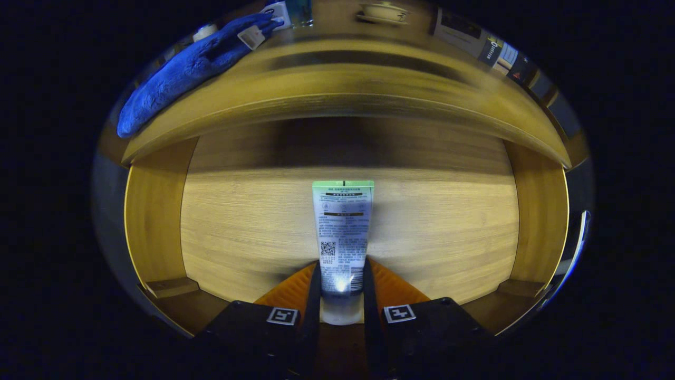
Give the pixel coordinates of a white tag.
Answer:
[251, 38]

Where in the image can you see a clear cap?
(343, 312)

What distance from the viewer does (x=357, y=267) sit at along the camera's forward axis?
0.108m

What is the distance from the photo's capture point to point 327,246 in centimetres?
10.6

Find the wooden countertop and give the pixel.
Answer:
(337, 85)

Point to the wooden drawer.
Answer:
(237,233)

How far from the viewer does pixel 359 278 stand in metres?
0.109

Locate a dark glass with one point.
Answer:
[299, 12]

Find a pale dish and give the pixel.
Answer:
(382, 12)

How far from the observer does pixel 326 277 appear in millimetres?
109
